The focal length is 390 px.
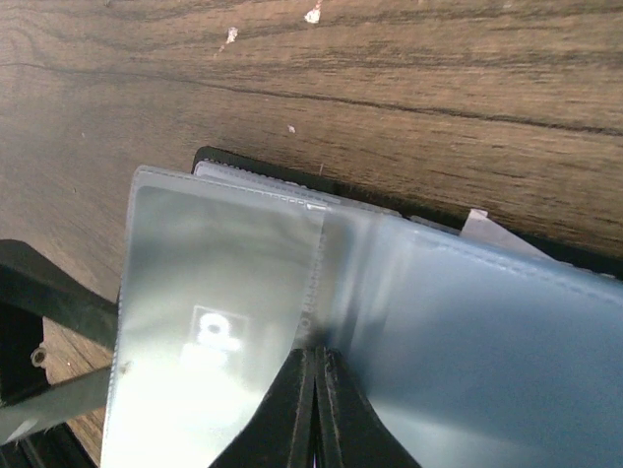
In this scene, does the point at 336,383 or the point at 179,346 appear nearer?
the point at 336,383

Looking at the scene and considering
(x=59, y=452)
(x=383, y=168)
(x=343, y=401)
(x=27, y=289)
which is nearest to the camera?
(x=343, y=401)

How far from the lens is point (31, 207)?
0.23 meters

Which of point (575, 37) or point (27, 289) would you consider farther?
point (27, 289)

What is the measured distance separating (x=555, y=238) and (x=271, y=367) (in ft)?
0.23

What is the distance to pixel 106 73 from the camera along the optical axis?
17.4 centimetres

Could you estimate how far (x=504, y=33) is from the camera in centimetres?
7.5

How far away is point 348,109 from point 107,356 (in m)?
0.16

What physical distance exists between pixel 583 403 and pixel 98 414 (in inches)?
7.76

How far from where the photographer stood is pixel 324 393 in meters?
0.07

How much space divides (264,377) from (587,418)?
0.222ft

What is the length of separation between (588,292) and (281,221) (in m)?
0.06

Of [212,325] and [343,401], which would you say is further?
[212,325]

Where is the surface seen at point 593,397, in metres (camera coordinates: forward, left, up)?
(0.063, -0.046, -0.027)

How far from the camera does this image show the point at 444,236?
75 mm

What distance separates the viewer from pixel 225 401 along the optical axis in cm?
10.0

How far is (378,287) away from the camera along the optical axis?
8.3 cm

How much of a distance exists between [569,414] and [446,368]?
21 mm

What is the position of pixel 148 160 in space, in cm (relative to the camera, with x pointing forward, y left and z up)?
(15.3, 6.6, 3.0)

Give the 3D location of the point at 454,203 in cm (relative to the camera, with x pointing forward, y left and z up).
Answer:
(8.1, -3.0, 0.6)

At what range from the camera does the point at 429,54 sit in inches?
3.30

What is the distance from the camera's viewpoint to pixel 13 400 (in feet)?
0.40

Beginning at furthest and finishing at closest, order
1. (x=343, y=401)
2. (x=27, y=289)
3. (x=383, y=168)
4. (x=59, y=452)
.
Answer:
1. (x=59, y=452)
2. (x=27, y=289)
3. (x=383, y=168)
4. (x=343, y=401)
